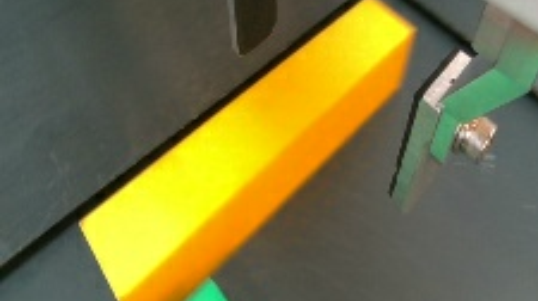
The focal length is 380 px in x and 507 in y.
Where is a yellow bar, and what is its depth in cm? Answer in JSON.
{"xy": [178, 223], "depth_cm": 16.7}
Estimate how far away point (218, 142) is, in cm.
18.8
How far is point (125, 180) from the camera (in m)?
0.217
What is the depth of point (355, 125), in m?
0.239
